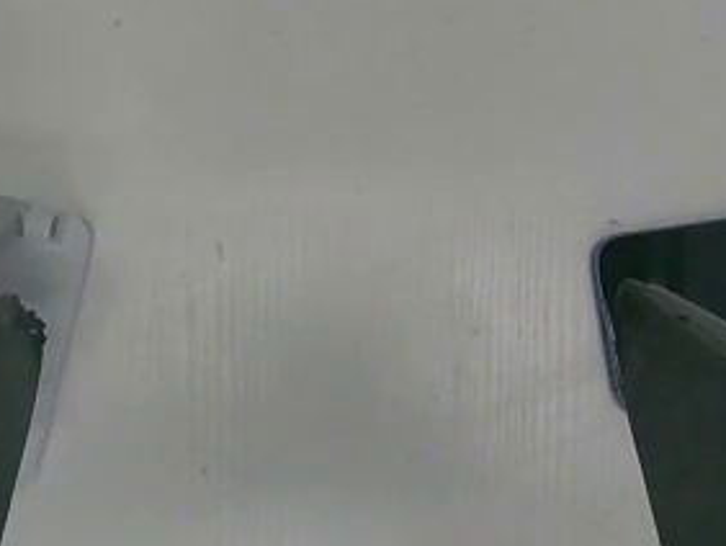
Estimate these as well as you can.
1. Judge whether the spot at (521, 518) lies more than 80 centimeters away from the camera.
No.
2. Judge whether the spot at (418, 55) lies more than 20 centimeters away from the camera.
Yes.
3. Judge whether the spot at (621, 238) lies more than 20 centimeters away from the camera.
Yes.
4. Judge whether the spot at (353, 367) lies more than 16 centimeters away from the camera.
Yes.
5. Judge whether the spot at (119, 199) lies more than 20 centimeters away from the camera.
Yes.
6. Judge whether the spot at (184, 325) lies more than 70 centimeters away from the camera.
No.
